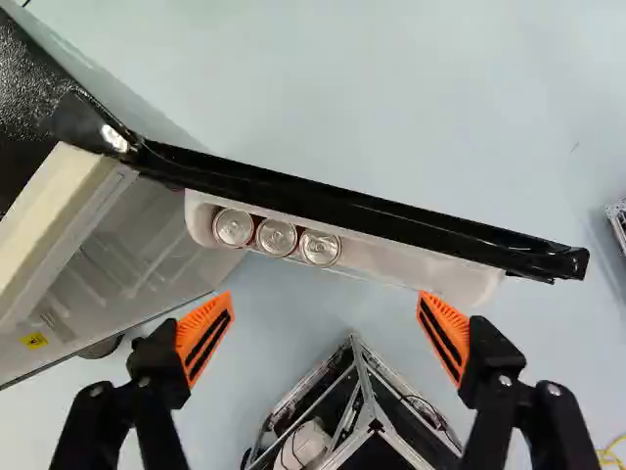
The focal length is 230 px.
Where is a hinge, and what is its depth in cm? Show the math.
Position in the image: (88, 125)
Edge pixels: (81, 147), (107, 112)
Size in the image = √((107 - 81)² + (147 - 112)²) = 44 px
Physical size ≈ 4.2 cm
Distance = focal length × physical size / size in the image = 230 × 4.2 / 44 = 22.0 cm
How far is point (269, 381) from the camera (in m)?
1.033
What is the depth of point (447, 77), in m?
1.003
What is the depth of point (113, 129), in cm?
22.1
